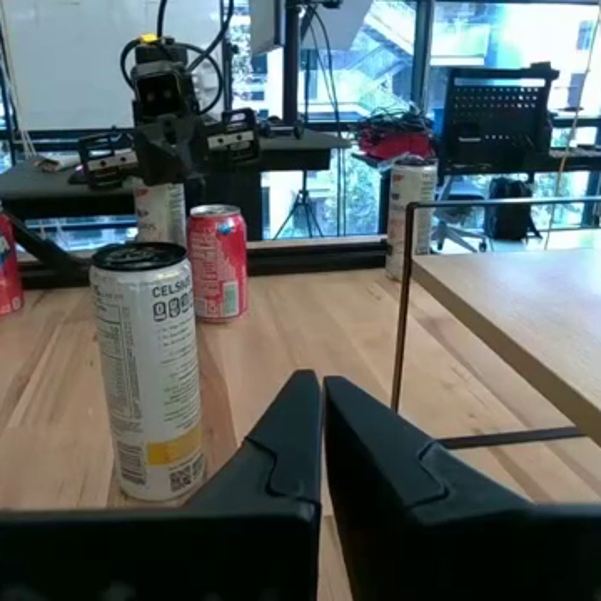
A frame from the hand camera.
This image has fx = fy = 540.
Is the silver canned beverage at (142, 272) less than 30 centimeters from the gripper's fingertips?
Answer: yep
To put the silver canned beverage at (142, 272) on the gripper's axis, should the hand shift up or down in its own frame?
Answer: down
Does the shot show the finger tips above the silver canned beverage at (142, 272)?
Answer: nope
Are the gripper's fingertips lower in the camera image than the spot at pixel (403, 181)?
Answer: yep
